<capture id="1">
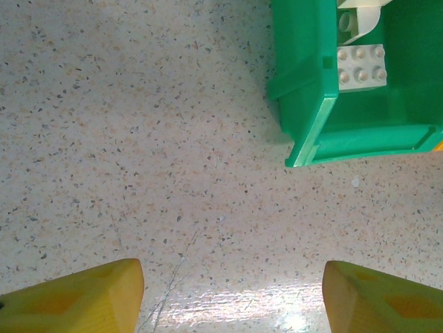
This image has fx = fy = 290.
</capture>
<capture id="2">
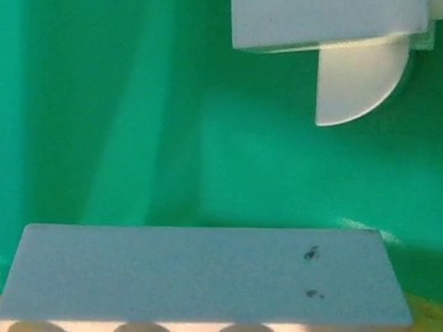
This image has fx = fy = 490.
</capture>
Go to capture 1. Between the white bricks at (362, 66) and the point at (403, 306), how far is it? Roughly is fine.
It comes to 192 millimetres.
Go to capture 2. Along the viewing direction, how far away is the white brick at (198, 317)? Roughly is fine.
Roughly 75 millimetres.
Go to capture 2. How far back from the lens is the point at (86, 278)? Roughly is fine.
Roughly 79 millimetres from the viewpoint.
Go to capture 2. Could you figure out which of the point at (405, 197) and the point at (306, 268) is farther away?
The point at (405, 197) is further.
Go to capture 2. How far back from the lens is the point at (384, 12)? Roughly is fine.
Estimated at 91 millimetres.
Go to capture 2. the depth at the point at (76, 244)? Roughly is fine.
It's roughly 84 millimetres from the lens.
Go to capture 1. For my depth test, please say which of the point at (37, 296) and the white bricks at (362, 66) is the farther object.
Probably the white bricks at (362, 66).
